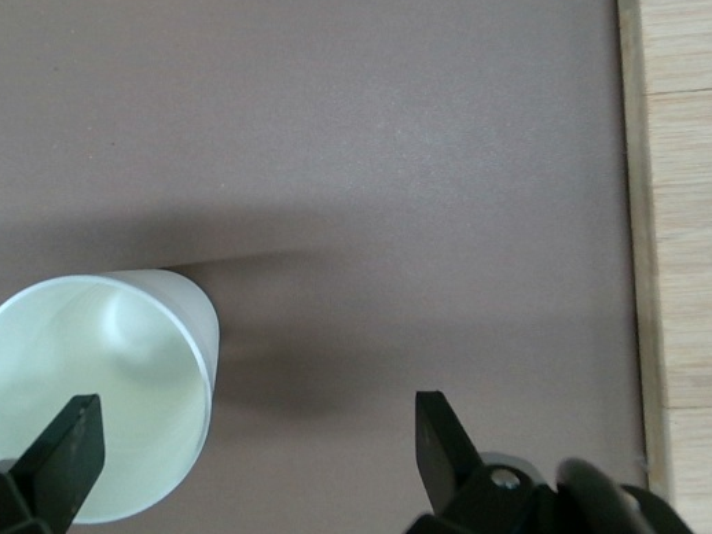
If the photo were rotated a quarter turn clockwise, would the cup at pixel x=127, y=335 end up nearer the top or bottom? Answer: top
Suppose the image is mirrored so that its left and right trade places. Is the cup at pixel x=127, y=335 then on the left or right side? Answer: right
